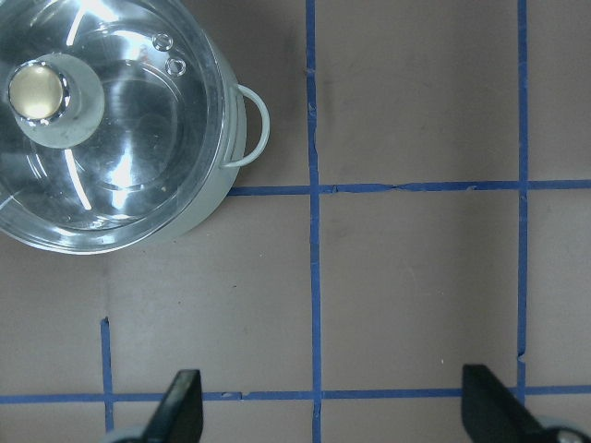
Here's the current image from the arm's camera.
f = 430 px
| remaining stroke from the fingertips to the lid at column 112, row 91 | 24.8cm |
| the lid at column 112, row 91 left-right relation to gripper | Left |
